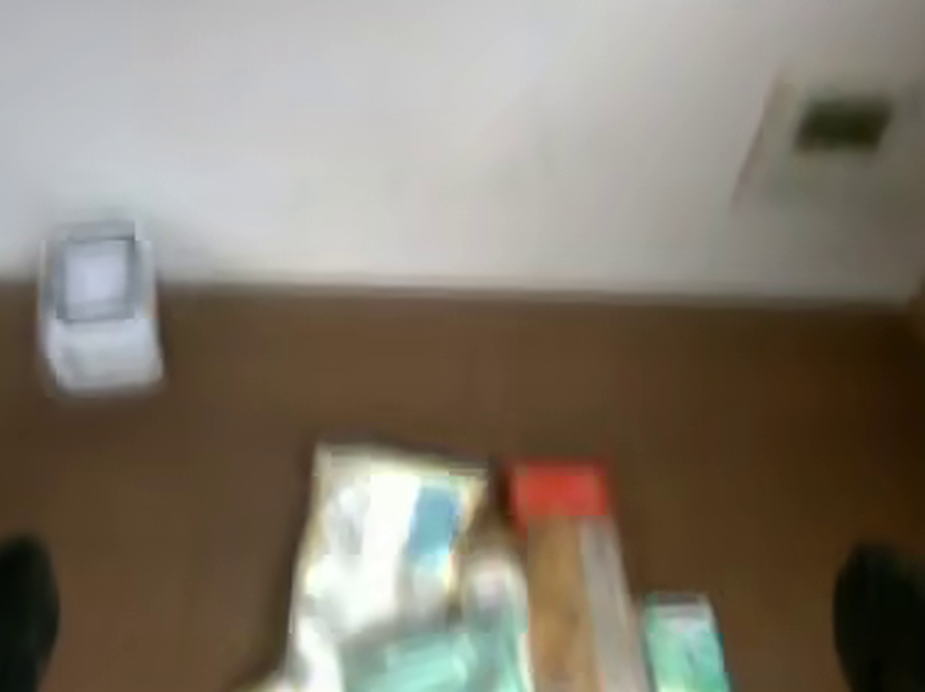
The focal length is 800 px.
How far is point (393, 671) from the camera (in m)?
0.493
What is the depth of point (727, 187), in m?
0.750
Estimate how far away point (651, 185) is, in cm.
74.5
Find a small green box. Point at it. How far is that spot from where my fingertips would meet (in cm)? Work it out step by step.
Where the fingertips would meet: at (440, 579), depth: about 9.5 cm
Small green box: at (683, 658), depth: about 53.6 cm
Ahead = object depth - fingertip depth = 53.6 - 9.5 = 44.1 cm
Right of the fingertips: about 16.3 cm
Down from the fingertips: about 21.7 cm
Straight-line distance = sqrt(ahead^2 + right^2 + down^2) = sqrt(44.1^2 + 16.3^2 + 21.7^2) = 51.8 cm
